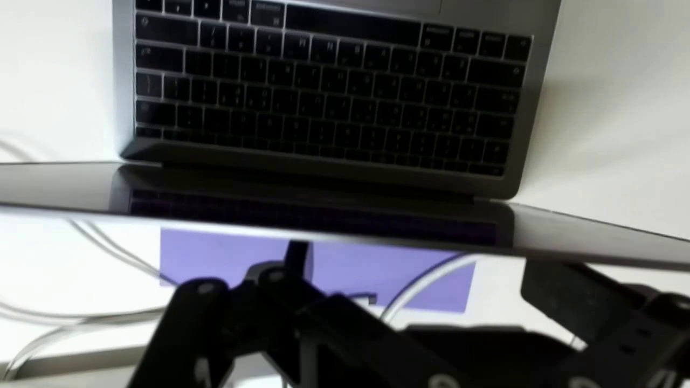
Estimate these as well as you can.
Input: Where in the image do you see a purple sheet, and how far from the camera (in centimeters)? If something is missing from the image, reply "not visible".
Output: (372, 274), 32.6 centimetres
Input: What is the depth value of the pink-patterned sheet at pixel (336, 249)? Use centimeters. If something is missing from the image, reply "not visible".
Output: not visible
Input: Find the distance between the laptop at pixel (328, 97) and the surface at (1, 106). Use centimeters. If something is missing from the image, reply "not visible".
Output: They're about 22.8 centimetres apart.
